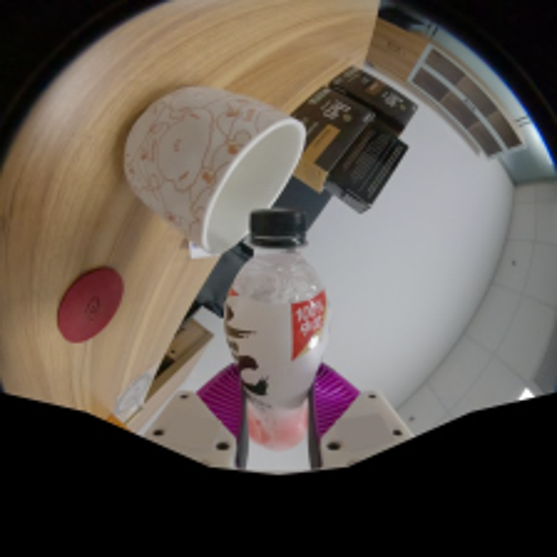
In camera coordinates, point (418, 257) has a depth of 5 feet.
Comparing how far point (162, 389) and point (361, 257) are from the camera, the nearer is point (162, 389).
Straight-line distance, point (404, 272) to point (366, 165): 5 feet.
Relative to the camera, point (404, 272) sits at a depth of 5 feet.
The distance from the camera to point (446, 292) is 5 feet.
